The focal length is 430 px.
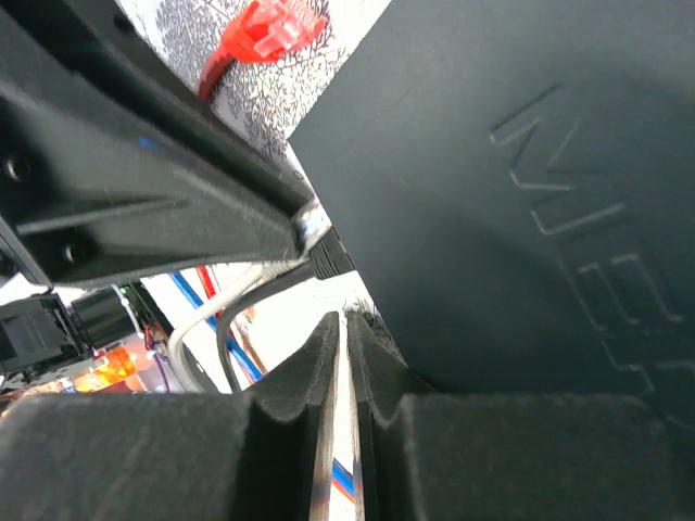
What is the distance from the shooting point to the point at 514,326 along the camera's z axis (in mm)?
69

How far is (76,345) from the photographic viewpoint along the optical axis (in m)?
0.423

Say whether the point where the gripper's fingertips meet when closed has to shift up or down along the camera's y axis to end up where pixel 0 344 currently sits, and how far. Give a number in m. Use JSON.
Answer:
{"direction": "down", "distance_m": 0.052}

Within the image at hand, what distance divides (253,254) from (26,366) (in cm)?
37.5

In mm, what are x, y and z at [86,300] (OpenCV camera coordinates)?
(-276, 37, 446)

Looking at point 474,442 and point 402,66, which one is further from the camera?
point 402,66

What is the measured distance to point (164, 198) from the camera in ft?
0.401

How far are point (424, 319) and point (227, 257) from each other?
7.4cm

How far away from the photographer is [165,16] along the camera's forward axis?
0.170 meters

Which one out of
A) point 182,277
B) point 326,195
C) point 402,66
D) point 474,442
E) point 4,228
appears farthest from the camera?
point 182,277

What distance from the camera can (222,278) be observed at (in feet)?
0.794

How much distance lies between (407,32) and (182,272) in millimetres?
267

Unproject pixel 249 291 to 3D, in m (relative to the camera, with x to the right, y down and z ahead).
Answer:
(-0.042, 0.011, 0.182)

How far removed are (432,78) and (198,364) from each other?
355 mm

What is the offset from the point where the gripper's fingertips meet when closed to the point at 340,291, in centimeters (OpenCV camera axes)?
(-0.1, -1.0, 0.2)

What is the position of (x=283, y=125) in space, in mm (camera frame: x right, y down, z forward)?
(-21, -46, 138)

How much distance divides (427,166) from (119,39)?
4.21 inches

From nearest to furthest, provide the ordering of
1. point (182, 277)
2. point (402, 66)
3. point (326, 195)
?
point (402, 66) < point (326, 195) < point (182, 277)

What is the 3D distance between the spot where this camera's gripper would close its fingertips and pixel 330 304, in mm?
14

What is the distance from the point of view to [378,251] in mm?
89

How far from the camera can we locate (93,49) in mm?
117

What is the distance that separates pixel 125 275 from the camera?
0.445ft

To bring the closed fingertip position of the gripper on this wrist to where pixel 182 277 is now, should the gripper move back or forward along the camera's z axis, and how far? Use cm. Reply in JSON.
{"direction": "forward", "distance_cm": 15.1}

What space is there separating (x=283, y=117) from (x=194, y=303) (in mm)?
194

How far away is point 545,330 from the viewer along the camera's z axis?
6.5 centimetres

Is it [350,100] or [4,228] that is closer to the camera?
[350,100]
